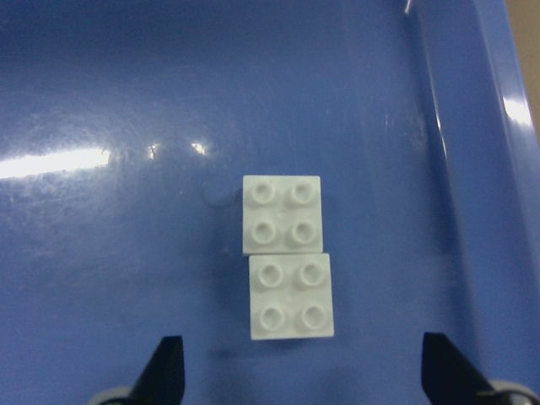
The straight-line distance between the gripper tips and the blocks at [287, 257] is 1.5 inches.
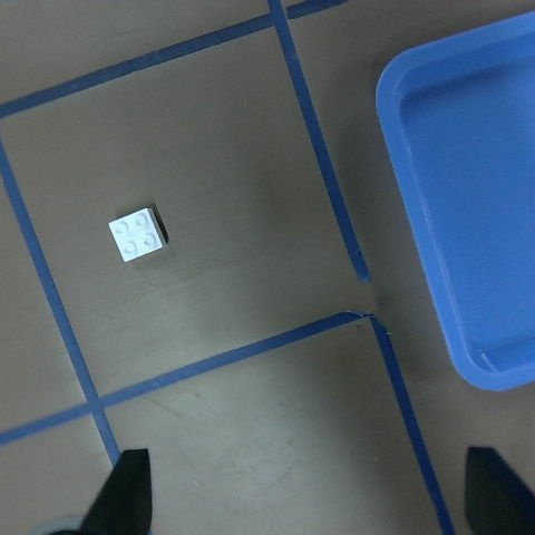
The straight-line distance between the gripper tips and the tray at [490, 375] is 10.9 inches.
